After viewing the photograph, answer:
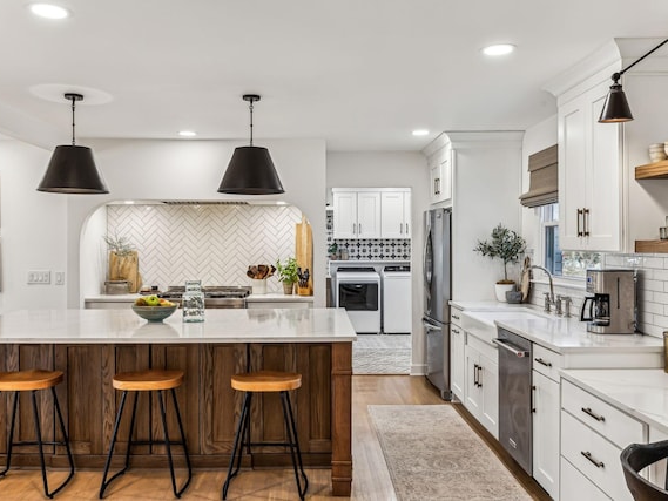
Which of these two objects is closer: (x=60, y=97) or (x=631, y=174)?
(x=631, y=174)

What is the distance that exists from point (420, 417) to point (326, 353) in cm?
155

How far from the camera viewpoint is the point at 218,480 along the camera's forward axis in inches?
142

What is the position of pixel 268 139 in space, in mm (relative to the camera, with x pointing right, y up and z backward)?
(-621, 1052, -5659)

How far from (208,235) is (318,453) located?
11.1 ft

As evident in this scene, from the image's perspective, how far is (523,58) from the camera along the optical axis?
3266 mm

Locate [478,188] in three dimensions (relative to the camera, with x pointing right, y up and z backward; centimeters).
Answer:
(131, 56, -549)

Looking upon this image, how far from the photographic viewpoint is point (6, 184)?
563 centimetres

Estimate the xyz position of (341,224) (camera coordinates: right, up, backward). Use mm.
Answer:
(103, 383, -8926)

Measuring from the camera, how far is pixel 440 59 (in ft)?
10.8

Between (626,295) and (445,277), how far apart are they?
2.21m

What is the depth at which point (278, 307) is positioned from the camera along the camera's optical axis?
5.90m

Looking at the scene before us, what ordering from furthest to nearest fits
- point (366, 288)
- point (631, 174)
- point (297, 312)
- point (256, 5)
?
point (366, 288)
point (297, 312)
point (631, 174)
point (256, 5)

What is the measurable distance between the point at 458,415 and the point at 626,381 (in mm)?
2527

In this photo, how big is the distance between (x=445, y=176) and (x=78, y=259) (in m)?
3.58

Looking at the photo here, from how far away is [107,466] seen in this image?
3351 mm

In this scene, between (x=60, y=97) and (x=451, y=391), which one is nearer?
(x=60, y=97)

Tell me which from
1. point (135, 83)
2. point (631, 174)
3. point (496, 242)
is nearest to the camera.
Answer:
point (631, 174)

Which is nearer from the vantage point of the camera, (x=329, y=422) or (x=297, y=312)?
(x=329, y=422)

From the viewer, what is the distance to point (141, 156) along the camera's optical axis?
18.6 feet

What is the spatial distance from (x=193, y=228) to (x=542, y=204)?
369cm

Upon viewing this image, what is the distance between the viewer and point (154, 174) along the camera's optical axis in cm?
569

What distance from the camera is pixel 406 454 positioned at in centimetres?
410
